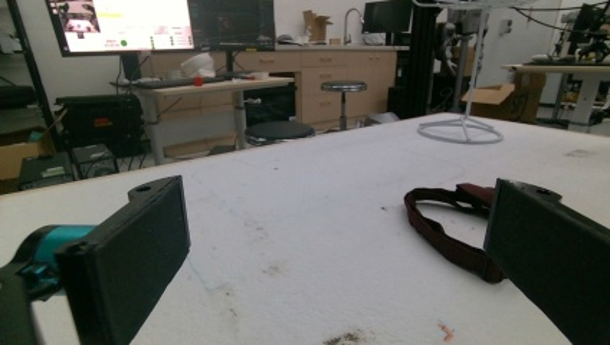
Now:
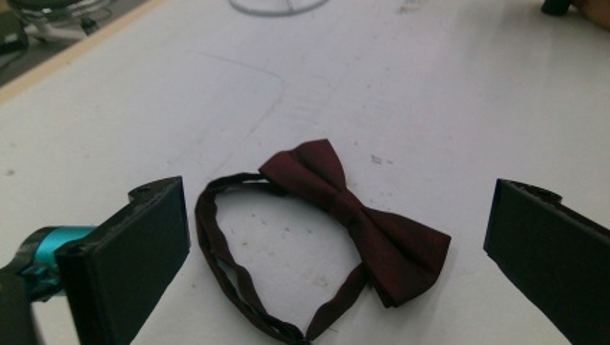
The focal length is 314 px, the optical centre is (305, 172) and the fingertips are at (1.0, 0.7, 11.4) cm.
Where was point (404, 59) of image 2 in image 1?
[574, 176]
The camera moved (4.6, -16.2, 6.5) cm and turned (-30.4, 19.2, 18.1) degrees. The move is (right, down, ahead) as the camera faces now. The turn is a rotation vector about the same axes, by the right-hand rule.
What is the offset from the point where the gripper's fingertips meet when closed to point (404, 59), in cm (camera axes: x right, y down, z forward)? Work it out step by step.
Same point in image 1: (574, 176)
Lens distortion: small
Without the rotation = (574, 176) rotated by (30.4, -19.2, -18.1) degrees = (424, -60)
Disparity in y = -60 - 59 = -119 px
Pixels from centre = -60 - 172 = -232 px
Depth = (focal length * move down - pixels from centre * move ahead) / disparity = (314 * (-16.2) - (-232) * 6.5) / (-119) = (-5086.8 - (-1508)) / (-119) = -3578.8 / (-119) = 30.1 cm
Right of the camera = (x - centre x) * depth / focal length = (404 - 305) * 30.1 / 314 = 9.5 cm
Down from the camera = (y - centre y) * depth / focal length = (59 - 172) * 30.1 / 314 = -10.8 cm
Offset = (right, down, depth) - fingertips = (9.5, -10.8, 30.1) - (1.0, 0.7, 11.4) = (8.5, -11.5, 18.7) cm
If I closed now, would that point be between the fingertips? no
